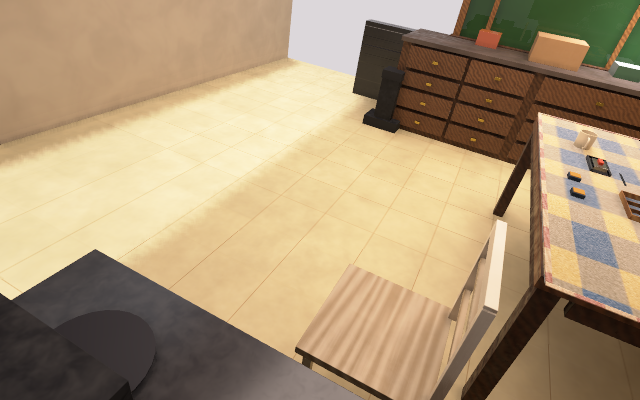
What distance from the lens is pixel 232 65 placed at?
4.63 m

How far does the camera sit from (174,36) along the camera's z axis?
144.49 inches

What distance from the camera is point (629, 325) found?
1091 millimetres

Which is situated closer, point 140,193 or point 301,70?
point 140,193

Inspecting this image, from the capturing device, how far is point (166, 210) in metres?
2.30

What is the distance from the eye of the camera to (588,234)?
1.32 m

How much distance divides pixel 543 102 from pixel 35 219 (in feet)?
12.66

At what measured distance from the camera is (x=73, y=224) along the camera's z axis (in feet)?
6.85

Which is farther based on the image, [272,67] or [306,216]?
[272,67]

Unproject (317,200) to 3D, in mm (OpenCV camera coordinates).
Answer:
(-18, 4, 2625)

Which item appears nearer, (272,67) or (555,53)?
(555,53)

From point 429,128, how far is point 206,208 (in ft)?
8.00

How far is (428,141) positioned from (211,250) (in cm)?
257.1

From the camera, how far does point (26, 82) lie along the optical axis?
2.65m

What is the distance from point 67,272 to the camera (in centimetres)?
100.7

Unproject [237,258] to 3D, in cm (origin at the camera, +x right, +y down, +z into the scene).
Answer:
(-45.4, 32.2, 204.8)

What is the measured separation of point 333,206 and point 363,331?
4.660ft

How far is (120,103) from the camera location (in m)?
3.40

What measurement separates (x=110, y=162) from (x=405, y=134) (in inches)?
106.03

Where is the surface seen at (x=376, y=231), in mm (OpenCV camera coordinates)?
(368, 205, 2425)

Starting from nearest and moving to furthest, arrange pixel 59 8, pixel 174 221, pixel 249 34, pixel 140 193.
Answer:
pixel 174 221, pixel 140 193, pixel 59 8, pixel 249 34

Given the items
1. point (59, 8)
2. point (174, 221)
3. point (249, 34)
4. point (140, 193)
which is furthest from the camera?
point (249, 34)

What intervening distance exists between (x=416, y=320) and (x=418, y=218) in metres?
1.40
